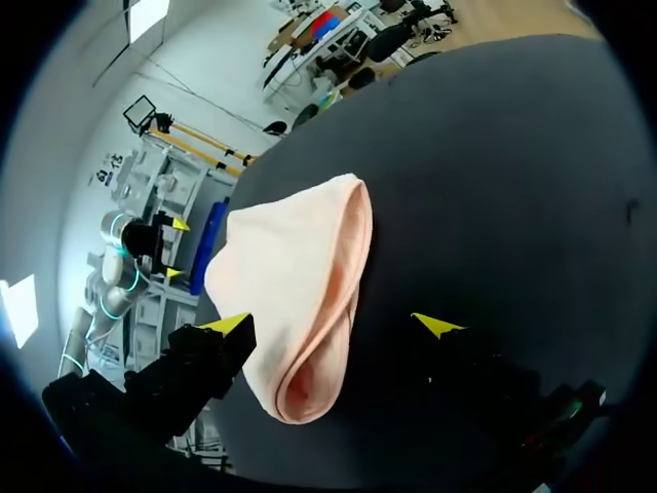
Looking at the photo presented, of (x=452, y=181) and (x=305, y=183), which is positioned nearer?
(x=452, y=181)

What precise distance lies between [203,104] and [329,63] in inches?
62.45

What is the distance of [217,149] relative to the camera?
180.6 cm

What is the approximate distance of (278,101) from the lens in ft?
7.038

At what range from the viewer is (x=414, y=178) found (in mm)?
144

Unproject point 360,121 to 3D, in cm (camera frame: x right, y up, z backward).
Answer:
(3.3, 14.6, -22.9)

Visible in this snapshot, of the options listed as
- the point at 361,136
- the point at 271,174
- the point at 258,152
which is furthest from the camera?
the point at 258,152

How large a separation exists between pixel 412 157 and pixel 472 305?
11.6 centimetres

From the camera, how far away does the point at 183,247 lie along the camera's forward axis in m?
1.690

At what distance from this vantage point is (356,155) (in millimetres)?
210

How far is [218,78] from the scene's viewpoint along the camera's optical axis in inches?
66.59

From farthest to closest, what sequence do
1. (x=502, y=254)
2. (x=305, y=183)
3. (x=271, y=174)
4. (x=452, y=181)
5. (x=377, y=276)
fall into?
(x=271, y=174) > (x=305, y=183) > (x=377, y=276) > (x=452, y=181) > (x=502, y=254)

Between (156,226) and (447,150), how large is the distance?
0.552 meters

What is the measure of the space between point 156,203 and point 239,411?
210.4cm

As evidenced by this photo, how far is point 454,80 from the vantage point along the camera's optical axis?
0.134 m

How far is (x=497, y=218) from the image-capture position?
9.1 cm

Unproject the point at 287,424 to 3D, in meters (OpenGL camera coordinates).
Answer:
(-0.045, -0.179, -0.155)

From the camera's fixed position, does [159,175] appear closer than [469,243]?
No

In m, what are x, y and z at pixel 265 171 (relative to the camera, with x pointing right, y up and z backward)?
(-0.162, 0.173, -0.477)

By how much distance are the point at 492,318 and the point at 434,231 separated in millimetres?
62

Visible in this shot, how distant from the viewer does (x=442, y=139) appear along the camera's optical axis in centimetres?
13.2

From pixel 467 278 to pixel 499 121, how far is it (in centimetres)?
11.0

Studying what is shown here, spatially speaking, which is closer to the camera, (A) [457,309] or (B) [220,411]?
(A) [457,309]
